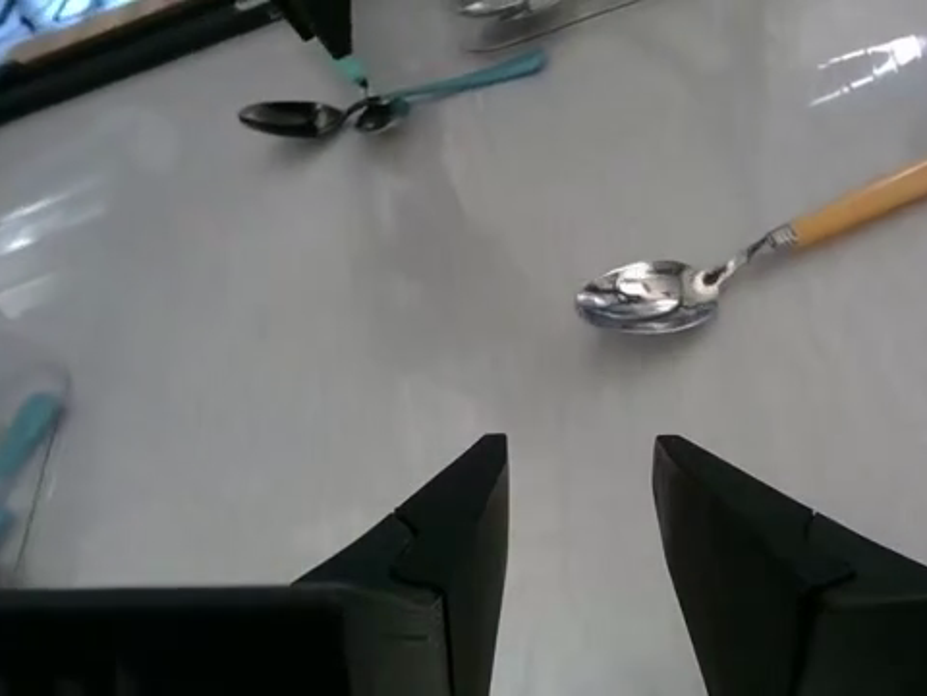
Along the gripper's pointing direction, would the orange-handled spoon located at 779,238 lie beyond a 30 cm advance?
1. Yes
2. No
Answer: 2
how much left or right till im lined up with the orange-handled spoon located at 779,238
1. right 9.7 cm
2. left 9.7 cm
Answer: 1
